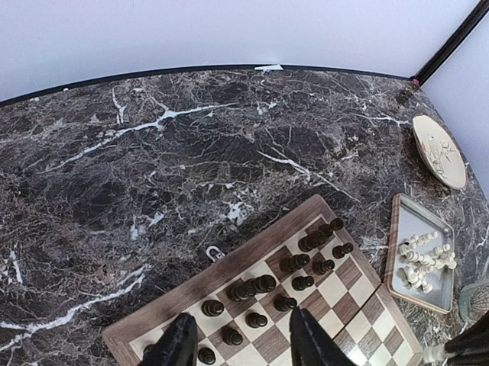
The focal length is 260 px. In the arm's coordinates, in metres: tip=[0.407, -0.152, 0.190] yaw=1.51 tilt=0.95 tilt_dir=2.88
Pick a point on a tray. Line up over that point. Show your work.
Tray: pixel (411, 219)
Spot straight below the gripper: (198, 318)
Error right in the image ≈ 0.348 m
Error up in the image ≈ 0.131 m
Image right, in the arm's axes = (cos(yaw), sin(yaw)) = (cos(1.51), sin(1.51)) = (0.061, 0.998)
Image up, in the arm's axes = (-sin(yaw), cos(yaw)) = (-0.998, 0.061)
Move = error right × image right + error up × image up = 0.348 × (0.061, 0.998) + 0.131 × (-0.998, 0.061) = (-0.110, 0.355) m
New position = tip + move = (0.407, -0.152) + (-0.110, 0.355) = (0.297, 0.203) m
Distance to move = √((-0.110)² + 0.355²) = 0.372 m
Lined up before the move (within 0.02 m)? 0.372 ≥ 0.02, so no
